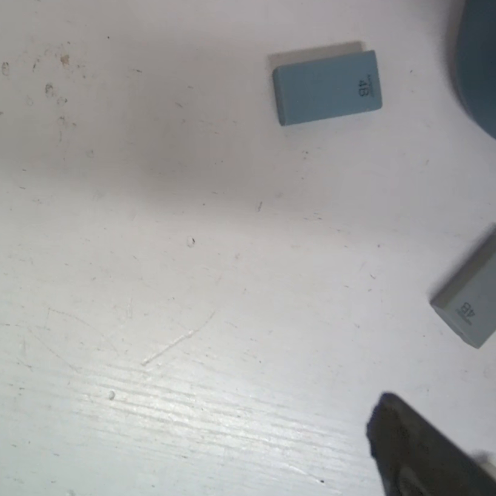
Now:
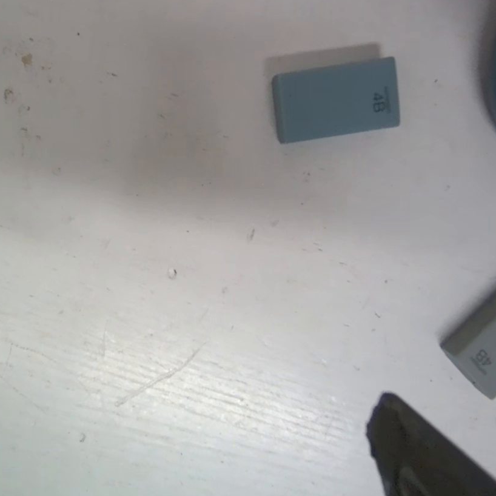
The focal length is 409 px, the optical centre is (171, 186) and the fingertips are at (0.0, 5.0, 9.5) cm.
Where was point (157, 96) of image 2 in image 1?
[175, 88]
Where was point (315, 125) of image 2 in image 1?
[311, 109]
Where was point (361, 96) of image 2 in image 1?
[348, 83]
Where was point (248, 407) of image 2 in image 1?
[261, 364]
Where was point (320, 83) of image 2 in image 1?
[313, 73]
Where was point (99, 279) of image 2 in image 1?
[127, 248]
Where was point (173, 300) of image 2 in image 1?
[192, 266]
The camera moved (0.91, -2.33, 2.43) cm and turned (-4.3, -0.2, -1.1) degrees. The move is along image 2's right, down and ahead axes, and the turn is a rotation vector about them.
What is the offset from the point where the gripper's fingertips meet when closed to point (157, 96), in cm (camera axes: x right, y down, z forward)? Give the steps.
Same point in image 1: (175, 88)
Lens distortion: small
Corrected for the turn = (175, 88) rotated by (4.3, 0.2, 1.1) degrees = (179, 55)
Parallax in y = 55 - 96 = -41 px
Pixels from centre = 55 - 186 = -131 px
Depth = (focal length * move down - pixels from centre * move ahead) / parallax = (409 * (-2.33) - (-131) * 2.43) / (-41) = (-952.97 - (-318.33)) / (-41) = -634.64 / (-41) = 15.5 cm
Right of the camera ≈ -0.5 cm
Down from the camera ≈ -3.2 cm
Offset = (right, down, depth) - fingertips = (-0.5, -3.2, 15.5) - (0.0, 5.0, 9.5) = (-0.5, -8.2, 6.0) cm
Between the fingers? no
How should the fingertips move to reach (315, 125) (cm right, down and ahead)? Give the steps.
Same point in image 1: (311, 109)
Lens distortion: small
Corrected for the turn = (311, 109) rotated by (4.3, 0.2, 1.1) degrees = (317, 79)
Parallax in y = 79 - 125 = -46 px
Pixels from centre = 79 - 186 = -107 px
Depth = (focal length * move down - pixels from centre * move ahead) / parallax = (409 * (-2.33) - (-107) * 2.43) / (-46) = (-952.97 - (-260.01)) / (-46) = -692.96 / (-46) = 15.1 cm
Right of the camera ≈ 5.3 cm
Down from the camera ≈ -2.1 cm
Offset = (right, down, depth) - fingertips = (5.3, -2.1, 15.1) - (0.0, 5.0, 9.5) = (5.3, -7.1, 5.6) cm
Between the fingers? no
